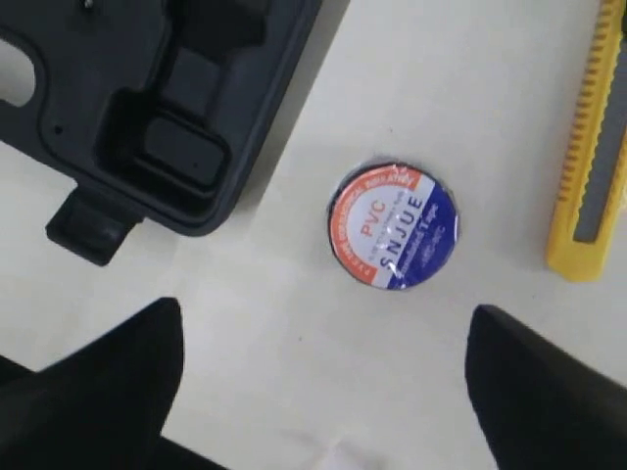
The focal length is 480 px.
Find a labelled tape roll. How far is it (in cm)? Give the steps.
Location: (394, 226)
Opposite edges: (335, 194), (448, 258)
Size in the image = √((448 − 335)² + (258 − 194)²) = 130 px
Physical size ≈ 5.2 cm
Depth = focal length × physical size / size in the image = 480 × 5.2 / 130 = 19.2 cm
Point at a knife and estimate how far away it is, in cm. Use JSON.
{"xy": [591, 156], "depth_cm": 18.6}
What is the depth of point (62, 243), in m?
0.19
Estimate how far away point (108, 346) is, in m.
0.09
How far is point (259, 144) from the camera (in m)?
0.19
